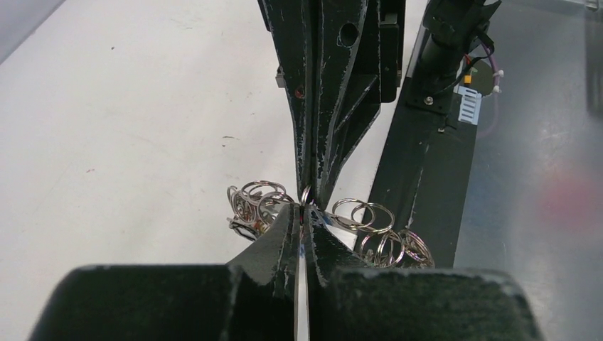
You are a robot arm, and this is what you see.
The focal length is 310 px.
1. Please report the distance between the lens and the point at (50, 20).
Around 59.9 centimetres.
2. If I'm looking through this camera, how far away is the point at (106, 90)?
I'd estimate 52.1 centimetres.
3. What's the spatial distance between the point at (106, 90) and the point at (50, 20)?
I get 23.9 centimetres.
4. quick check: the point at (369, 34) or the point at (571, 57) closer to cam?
Pretty sure it's the point at (369, 34).
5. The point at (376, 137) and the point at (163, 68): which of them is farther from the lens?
The point at (163, 68), I'd say.
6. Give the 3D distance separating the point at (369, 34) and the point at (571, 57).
About 58.2 centimetres, straight-line.
